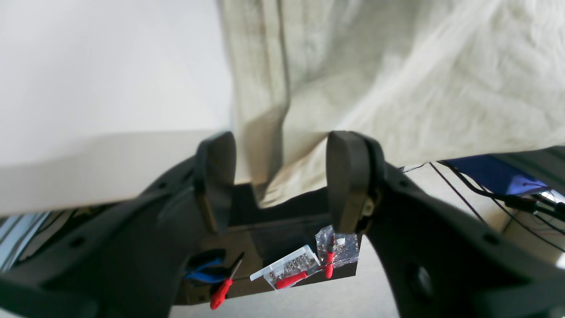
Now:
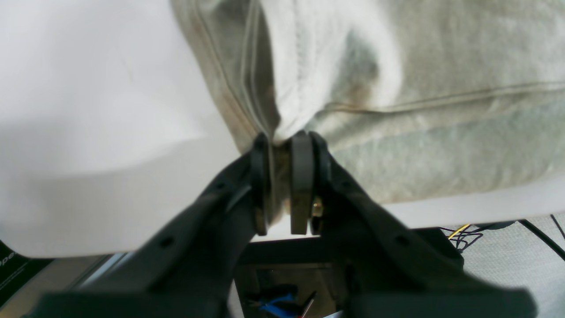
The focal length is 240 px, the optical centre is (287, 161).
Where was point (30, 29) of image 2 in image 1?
out of view
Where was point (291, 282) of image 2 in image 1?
[218, 246]
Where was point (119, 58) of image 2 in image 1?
out of view
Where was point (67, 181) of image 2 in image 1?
out of view
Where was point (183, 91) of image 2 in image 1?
out of view
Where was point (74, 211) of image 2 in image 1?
out of view
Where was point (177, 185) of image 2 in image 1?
[95, 120]
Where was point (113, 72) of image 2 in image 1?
out of view
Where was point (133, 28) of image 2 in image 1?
out of view
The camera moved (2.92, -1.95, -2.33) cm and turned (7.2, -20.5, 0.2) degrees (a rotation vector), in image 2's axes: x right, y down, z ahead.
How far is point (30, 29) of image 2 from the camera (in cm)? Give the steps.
Same point in image 1: out of view, so can't triangulate
Depth by eye ≈ 13.8 cm
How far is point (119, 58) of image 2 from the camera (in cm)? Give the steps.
Same point in image 1: out of view, so can't triangulate
Depth by eye ≈ 13.8 cm
